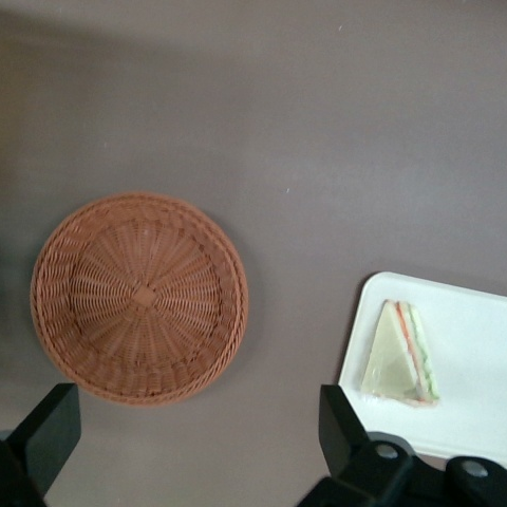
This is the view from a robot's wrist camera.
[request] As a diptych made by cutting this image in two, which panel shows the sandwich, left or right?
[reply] right
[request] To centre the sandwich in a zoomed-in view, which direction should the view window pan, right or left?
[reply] right
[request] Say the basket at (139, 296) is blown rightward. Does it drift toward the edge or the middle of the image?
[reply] the middle
